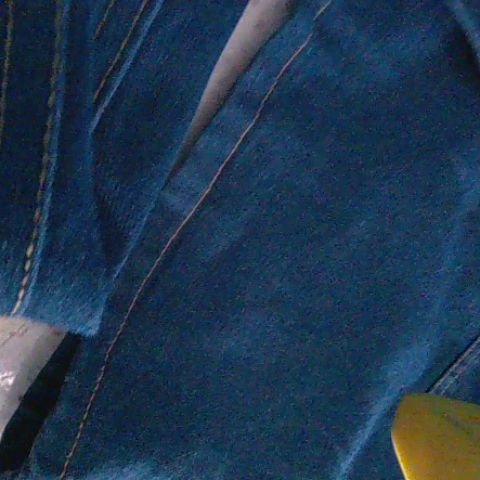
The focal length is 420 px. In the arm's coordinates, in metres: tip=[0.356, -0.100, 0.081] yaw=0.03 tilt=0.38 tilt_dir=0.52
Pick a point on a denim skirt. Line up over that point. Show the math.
Denim skirt: pixel (297, 271)
Where the gripper would land: (123, 303)
Gap right in the image ~ 0.070 m
Gap up in the image ~ 0.005 m
Image right, in the arm's axes = (cos(yaw), sin(yaw)) = (cos(0.03), sin(0.03)) = (1.000, 0.030)
Image up, in the arm's axes = (-sin(yaw), cos(yaw)) = (-0.030, 1.000)
Move = gap right * image right + gap up * image up = 0.070 * (1.000, 0.030) + 0.005 * (-0.030, 1.000) = (0.070, 0.007) m
Target = tip + move = (0.356, -0.100) + (0.070, 0.007) = (0.426, -0.093) m
Length of the move = sqrt(0.070**2 + 0.007**2) = 0.070 m
Lined up before moving (within 0.02 m)? 0.070 >= 0.02, so no
